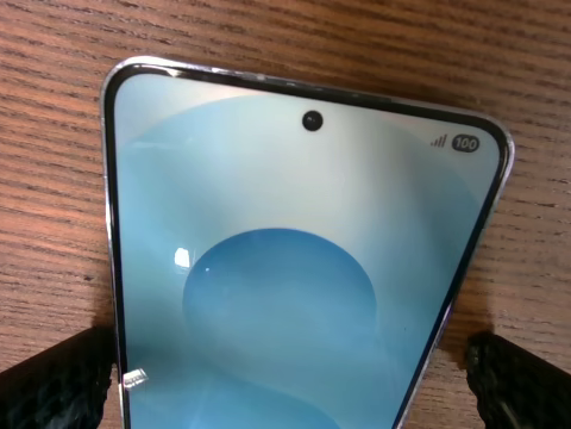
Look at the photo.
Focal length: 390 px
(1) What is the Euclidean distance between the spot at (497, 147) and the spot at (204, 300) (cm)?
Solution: 7
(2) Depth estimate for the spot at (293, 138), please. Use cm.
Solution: 7
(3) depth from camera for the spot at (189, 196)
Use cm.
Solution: 7
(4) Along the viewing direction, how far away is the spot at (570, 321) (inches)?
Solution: 4
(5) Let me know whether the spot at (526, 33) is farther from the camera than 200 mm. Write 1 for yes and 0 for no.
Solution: 0
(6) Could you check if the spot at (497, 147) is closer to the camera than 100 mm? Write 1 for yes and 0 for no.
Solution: 1
